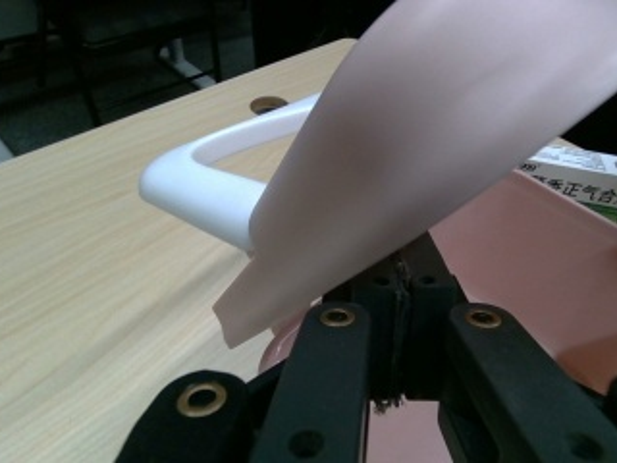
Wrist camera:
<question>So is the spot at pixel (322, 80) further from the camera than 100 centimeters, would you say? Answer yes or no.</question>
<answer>No.</answer>
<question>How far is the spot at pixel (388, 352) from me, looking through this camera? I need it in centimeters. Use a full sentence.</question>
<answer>Along the camera's viewing axis, the spot at pixel (388, 352) is 8.3 centimeters out.</answer>
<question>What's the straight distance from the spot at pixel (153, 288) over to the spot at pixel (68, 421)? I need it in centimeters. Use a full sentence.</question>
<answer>The distance of the spot at pixel (153, 288) from the spot at pixel (68, 421) is about 10.5 centimeters.</answer>
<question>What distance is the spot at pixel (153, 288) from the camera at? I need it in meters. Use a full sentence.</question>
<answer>The z-distance from the camera to the spot at pixel (153, 288) is 0.345 meters.</answer>
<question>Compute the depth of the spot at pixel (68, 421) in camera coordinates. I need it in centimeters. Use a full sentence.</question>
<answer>Along the camera's viewing axis, the spot at pixel (68, 421) is 27.6 centimeters out.</answer>
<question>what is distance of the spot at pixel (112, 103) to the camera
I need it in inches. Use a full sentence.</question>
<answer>The spot at pixel (112, 103) is at a depth of 65.0 inches.</answer>
